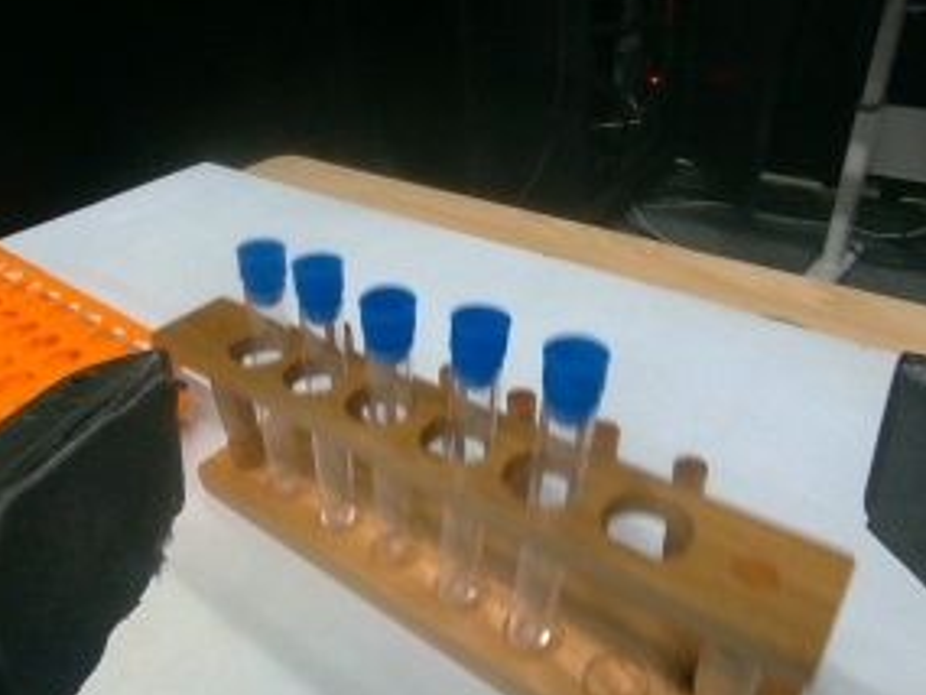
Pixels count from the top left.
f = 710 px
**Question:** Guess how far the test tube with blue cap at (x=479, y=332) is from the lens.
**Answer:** 18 cm

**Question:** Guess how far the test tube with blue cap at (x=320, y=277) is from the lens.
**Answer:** 22 cm

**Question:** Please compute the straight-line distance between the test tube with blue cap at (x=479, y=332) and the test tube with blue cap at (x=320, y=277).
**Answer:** 6 cm

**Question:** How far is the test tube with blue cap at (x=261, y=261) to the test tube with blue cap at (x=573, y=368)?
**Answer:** 12 cm

